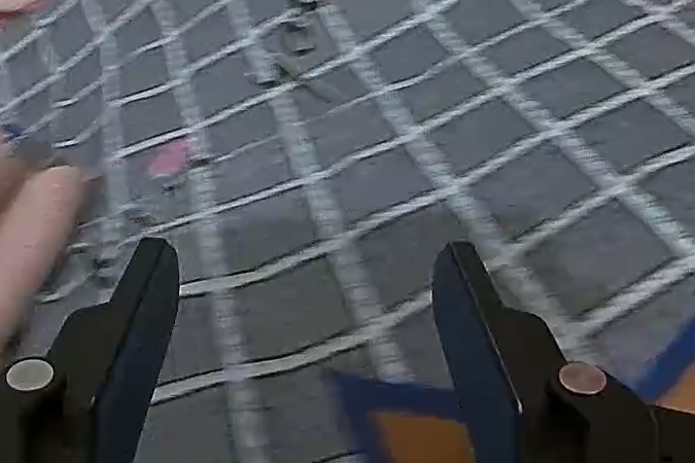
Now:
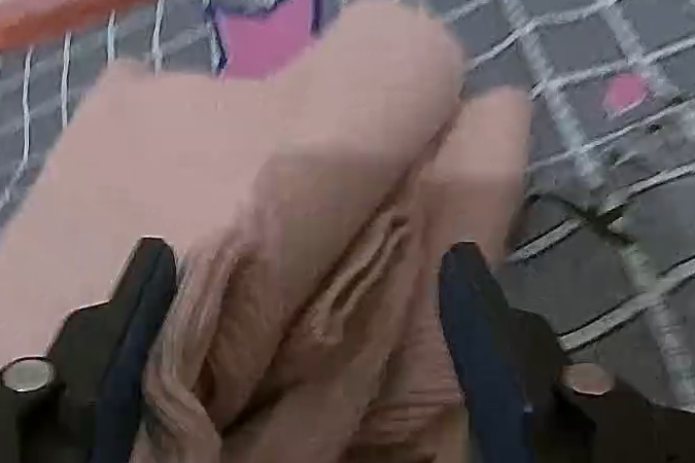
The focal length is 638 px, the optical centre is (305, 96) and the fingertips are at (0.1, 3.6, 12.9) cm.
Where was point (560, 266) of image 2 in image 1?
[66, 306]
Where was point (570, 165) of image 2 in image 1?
[99, 225]
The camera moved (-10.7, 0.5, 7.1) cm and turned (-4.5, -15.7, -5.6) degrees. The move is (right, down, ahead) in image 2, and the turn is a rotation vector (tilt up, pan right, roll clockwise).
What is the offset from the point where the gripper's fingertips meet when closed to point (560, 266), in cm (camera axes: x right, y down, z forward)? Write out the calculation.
In image 1: (66, 306)
Lens distortion: too large to triangulate
Depth by eye ≈ 17.0 cm
Right of the camera ≈ 7.4 cm
Down from the camera ≈ 5.0 cm
From the fingertips = (right, down, depth) - fingertips = (7.4, 5.0, 17.0) - (0.1, 3.6, 12.9) = (7.3, 1.4, 4.1) cm
Between the fingers? no
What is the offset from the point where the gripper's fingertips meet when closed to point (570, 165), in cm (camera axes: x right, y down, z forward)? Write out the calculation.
In image 1: (99, 225)
Lens distortion: too large to triangulate
Depth by eye ≈ 20.3 cm
Right of the camera ≈ 9.0 cm
Down from the camera ≈ 2.4 cm
From the fingertips = (right, down, depth) - fingertips = (9.0, 2.4, 20.3) - (0.1, 3.6, 12.9) = (8.9, -1.2, 7.4) cm
Between the fingers? no
